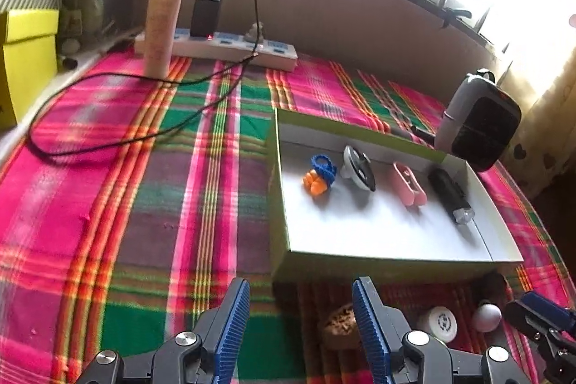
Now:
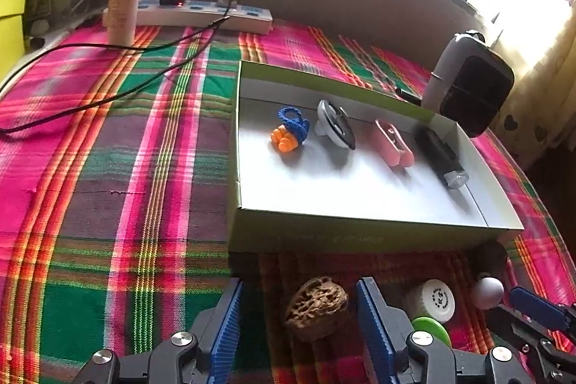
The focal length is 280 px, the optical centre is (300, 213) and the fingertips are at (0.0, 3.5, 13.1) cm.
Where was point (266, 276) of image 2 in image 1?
[303, 304]
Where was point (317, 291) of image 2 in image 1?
[347, 316]
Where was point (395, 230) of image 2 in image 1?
[410, 266]
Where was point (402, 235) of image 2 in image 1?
[415, 269]
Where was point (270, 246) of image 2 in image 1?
[306, 278]
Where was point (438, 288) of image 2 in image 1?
[443, 313]
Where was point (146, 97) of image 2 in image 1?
[188, 135]
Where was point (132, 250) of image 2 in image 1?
[188, 278]
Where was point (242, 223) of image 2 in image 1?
[283, 257]
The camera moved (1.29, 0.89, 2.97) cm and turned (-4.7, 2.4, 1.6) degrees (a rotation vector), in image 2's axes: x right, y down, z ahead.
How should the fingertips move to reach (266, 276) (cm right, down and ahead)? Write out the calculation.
Same point in image 1: (303, 304)
Lens distortion: too large to triangulate
Depth by eye: about 13.6 cm
Right of the camera = (x - centre x) * depth / focal length = (266 - 300) * 13.6 / 280 = -1.7 cm
Down from the camera = (y - centre y) * depth / focal length = (276 - 213) * 13.6 / 280 = 3.1 cm
From the fingertips = (right, down, depth) - fingertips = (-1.7, 3.1, 13.6) - (0.0, 3.5, 13.1) = (-1.7, -0.4, 0.5) cm
Between the fingers? maybe
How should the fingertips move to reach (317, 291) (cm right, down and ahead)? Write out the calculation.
Same point in image 1: (347, 316)
Lens distortion: too large to triangulate
Depth by eye: about 11.7 cm
Right of the camera = (x - centre x) * depth / focal length = (317 - 300) * 11.7 / 280 = 0.7 cm
Down from the camera = (y - centre y) * depth / focal length = (291 - 213) * 11.7 / 280 = 3.3 cm
From the fingertips = (right, down, depth) - fingertips = (0.7, 3.3, 11.7) - (0.0, 3.5, 13.1) = (0.7, -0.2, -1.4) cm
Between the fingers? yes
